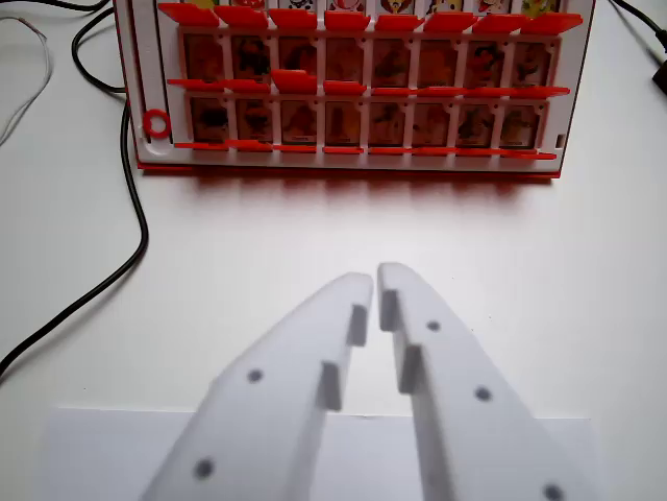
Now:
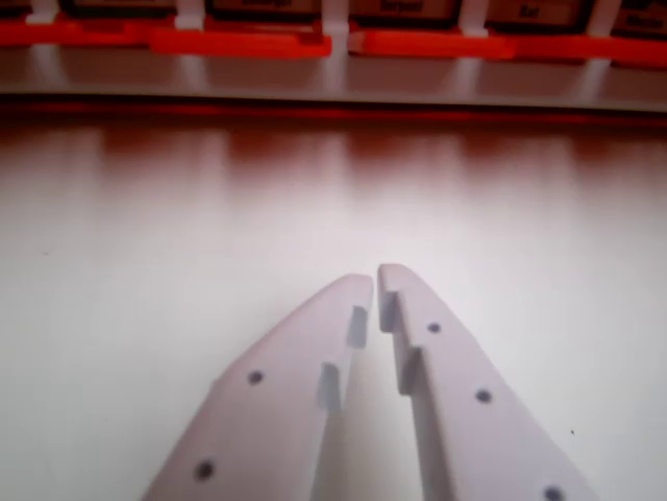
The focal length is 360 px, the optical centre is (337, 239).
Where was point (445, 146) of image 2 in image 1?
[404, 185]
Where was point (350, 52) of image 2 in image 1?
[368, 153]
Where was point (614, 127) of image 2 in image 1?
[471, 179]
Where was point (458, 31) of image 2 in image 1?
[402, 147]
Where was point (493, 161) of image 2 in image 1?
[422, 190]
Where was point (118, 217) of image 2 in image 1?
[289, 205]
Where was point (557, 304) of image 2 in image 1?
[446, 236]
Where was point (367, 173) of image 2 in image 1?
[375, 193]
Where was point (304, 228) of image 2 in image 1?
[352, 210]
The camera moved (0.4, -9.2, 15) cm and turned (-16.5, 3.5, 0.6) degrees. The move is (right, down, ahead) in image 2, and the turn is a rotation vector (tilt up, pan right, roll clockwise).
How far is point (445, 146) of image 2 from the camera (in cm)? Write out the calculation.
Same point in image 1: (404, 185)
Lens distortion: small
With the camera's turn undone = (404, 185) rotated by (16.5, -3.5, -0.6) degrees = (385, 71)
Disparity in y = 71 - 146 = -75 px
Pixels from centre = 71 - 239 = -168 px
Depth = (focal length * move down - pixels from centre * move ahead) / disparity = (360 * (-9.2) - (-168) * 15) / (-75) = (-3312 - (-2520)) / (-75) = -792 / (-75) = 10.6 cm
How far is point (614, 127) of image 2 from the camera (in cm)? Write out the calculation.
Same point in image 1: (471, 179)
Lens distortion: small
With the camera's turn undone = (471, 179) rotated by (16.5, -3.5, -0.6) degrees = (457, 65)
Disparity in x = 457 - 614 = -157 px
Pixels from centre = 457 - 337 = 120 px
Depth = (focal length * move right - pixels from centre * move ahead) / disparity = (360 * 0.4 - 120 * 15) / (-157) = (144 - 1800) / (-157) = -1656 / (-157) = 10.5 cm
